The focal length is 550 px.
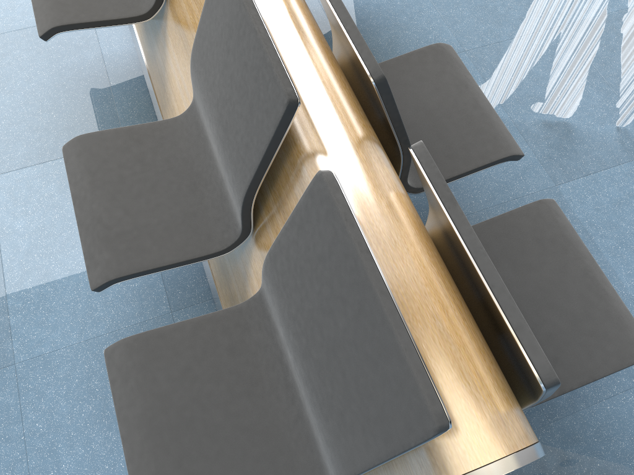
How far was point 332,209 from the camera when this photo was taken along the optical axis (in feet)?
3.19

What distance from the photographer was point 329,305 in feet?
3.32

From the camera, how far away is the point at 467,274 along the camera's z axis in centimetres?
122

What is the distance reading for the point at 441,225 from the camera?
1.24 metres

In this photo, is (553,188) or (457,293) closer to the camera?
(457,293)

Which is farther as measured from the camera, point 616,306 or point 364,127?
point 616,306

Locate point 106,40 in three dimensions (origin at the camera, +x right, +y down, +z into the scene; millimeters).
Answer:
(-903, -844, 2351)

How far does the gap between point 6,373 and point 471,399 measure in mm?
1441

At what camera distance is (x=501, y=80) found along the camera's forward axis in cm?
209

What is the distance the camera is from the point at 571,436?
165 cm

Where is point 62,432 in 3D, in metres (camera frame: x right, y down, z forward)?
(-0.75, 0.57, 1.61)

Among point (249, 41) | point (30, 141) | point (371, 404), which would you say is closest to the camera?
point (371, 404)

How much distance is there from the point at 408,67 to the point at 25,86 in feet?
5.05

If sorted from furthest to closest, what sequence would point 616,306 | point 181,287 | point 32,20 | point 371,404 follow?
1. point 32,20
2. point 181,287
3. point 616,306
4. point 371,404

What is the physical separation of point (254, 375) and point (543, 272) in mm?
803

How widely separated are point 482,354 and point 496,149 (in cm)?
85

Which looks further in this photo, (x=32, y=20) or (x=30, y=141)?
(x=32, y=20)

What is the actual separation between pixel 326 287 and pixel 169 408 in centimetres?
53

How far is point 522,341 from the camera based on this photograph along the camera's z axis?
2.83 feet

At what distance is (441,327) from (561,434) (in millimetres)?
959

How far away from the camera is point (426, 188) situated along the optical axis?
44.1 inches

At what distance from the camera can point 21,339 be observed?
5.70ft

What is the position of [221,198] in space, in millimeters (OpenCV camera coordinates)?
(-265, -107, 1520)
